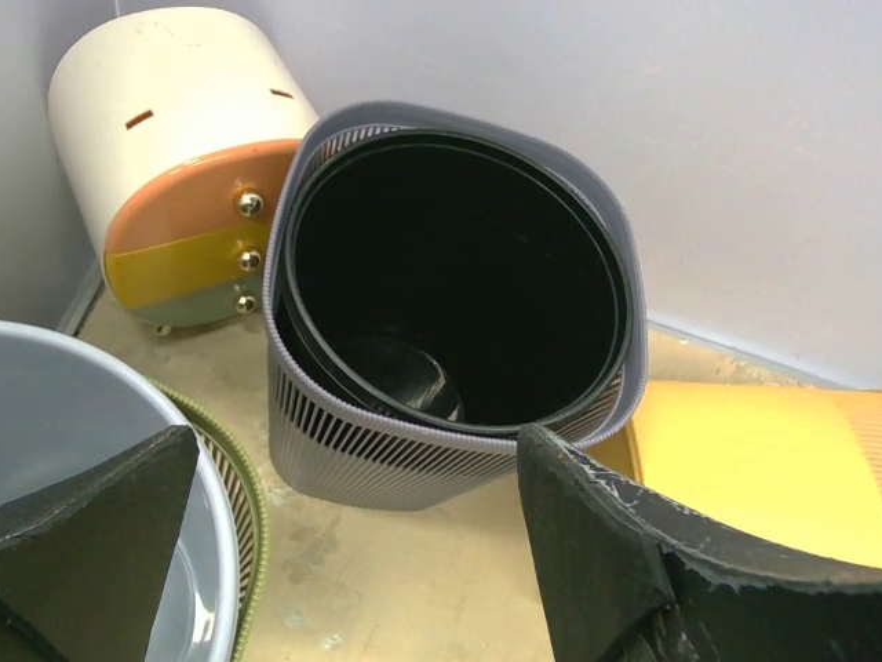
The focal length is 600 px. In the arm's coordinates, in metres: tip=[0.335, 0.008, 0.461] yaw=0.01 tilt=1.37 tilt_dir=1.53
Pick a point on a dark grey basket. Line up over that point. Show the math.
Dark grey basket: pixel (353, 458)
Going straight down, the gripper lands at: (257, 609)
Gap right in the picture ≈ 0.045 m
Gap up in the picture ≈ 0.078 m
Picture right, in the arm's axes = (cos(yaw), sin(yaw)) = (cos(0.01), sin(0.01)) = (1.000, 0.010)
Picture up, in the arm's axes = (-sin(yaw), cos(yaw)) = (-0.010, 1.000)
Move = gap right * picture right + gap up * picture up = 0.045 * (1.000, 0.010) + 0.078 * (-0.010, 1.000) = (0.044, 0.078) m
Target = tip + move = (0.335, 0.008) + (0.044, 0.078) = (0.379, 0.086) m
Length of the move = sqrt(0.044^2 + 0.078^2) = 0.090 m
Lined up already (within 0.02 m)? 0.090 >= 0.02, so no
